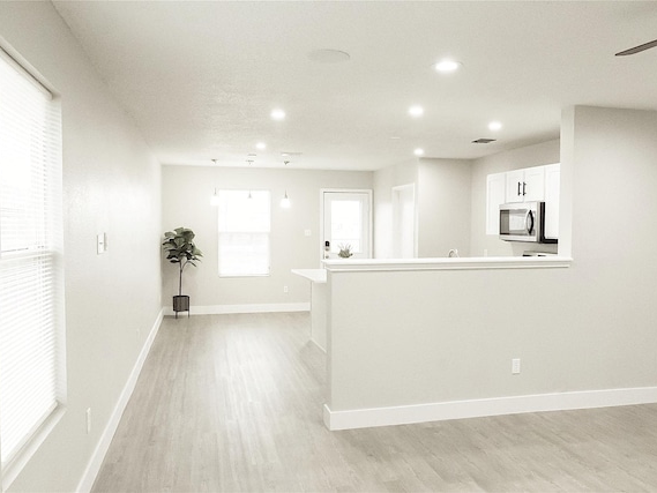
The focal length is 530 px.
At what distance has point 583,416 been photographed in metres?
4.11

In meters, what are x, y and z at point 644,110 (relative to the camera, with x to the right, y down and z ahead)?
(2.60, -1.12, 4.31)

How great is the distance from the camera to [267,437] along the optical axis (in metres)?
3.71

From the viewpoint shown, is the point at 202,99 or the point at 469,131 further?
the point at 469,131

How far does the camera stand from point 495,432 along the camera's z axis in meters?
3.78

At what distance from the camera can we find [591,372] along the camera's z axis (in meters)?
4.32

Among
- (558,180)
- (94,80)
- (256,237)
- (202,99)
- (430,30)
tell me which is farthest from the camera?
(256,237)

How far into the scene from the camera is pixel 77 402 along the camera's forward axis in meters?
2.72

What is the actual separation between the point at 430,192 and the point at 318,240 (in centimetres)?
256

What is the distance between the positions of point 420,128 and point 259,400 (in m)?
2.97

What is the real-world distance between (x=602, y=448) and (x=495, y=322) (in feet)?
3.65

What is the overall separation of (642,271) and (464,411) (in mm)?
1923

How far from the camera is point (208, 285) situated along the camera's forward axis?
885cm

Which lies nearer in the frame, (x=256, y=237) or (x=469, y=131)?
(x=469, y=131)

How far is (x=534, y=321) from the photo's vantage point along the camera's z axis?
4213 mm

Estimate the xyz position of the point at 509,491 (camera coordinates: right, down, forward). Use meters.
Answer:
(1.01, 1.36, 2.93)

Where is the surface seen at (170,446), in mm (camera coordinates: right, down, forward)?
(-1057, 1336, 3566)

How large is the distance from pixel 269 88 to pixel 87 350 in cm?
205

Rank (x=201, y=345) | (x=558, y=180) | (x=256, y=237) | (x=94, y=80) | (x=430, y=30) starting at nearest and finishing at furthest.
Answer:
(x=430, y=30)
(x=94, y=80)
(x=558, y=180)
(x=201, y=345)
(x=256, y=237)

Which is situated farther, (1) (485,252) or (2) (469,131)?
(1) (485,252)

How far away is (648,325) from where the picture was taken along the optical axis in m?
4.40

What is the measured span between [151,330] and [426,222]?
3.93 meters

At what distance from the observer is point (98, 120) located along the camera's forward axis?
3367 mm
